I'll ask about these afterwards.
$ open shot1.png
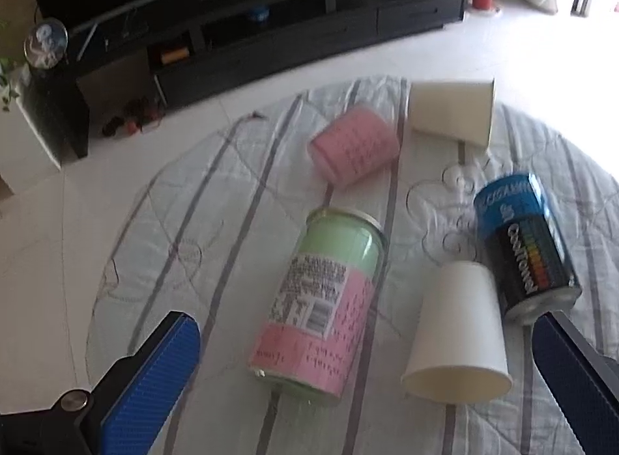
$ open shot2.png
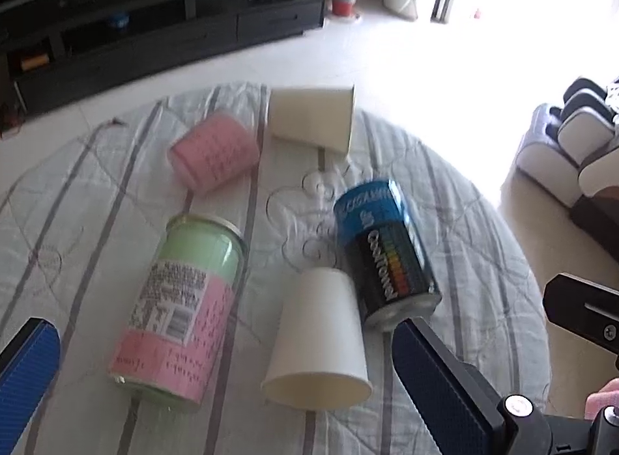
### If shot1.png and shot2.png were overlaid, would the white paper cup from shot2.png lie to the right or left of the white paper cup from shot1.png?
left

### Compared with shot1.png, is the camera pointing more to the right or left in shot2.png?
right

